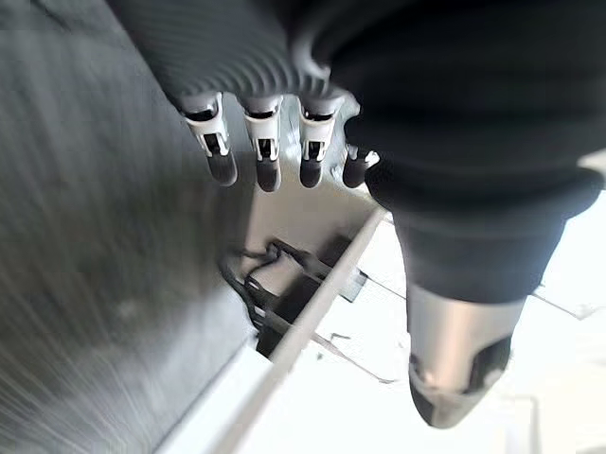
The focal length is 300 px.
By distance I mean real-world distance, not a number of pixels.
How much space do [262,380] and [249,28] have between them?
802mm

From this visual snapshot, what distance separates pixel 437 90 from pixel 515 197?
23 millimetres

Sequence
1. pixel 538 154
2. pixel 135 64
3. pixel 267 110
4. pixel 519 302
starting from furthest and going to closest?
pixel 135 64
pixel 267 110
pixel 519 302
pixel 538 154

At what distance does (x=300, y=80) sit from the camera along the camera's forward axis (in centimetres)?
8.6

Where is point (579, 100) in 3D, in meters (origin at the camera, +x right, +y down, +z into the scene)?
(0.039, -0.021, 0.042)

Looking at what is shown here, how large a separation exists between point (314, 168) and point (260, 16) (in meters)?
0.114

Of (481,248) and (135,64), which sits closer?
(481,248)

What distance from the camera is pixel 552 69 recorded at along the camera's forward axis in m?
0.042

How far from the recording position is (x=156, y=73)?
0.091 m

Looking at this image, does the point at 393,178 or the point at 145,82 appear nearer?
the point at 393,178

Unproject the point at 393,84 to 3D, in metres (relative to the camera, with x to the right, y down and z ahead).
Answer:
(0.015, -0.029, 0.053)

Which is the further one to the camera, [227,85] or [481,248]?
[227,85]

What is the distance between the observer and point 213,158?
0.522 ft

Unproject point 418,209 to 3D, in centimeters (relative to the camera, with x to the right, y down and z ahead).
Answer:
(2.2, -0.7, 6.1)

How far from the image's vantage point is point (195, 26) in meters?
0.067

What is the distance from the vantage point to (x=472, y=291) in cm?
6.7

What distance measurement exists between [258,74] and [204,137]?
0.237 feet

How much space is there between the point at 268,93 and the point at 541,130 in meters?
0.076

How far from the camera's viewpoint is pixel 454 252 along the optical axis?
0.064 metres

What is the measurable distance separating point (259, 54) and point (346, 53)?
28 millimetres

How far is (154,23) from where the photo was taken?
0.067 metres

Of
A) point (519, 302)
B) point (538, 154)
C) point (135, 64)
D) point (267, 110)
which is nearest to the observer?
point (538, 154)

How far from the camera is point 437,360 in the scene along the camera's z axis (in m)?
0.084
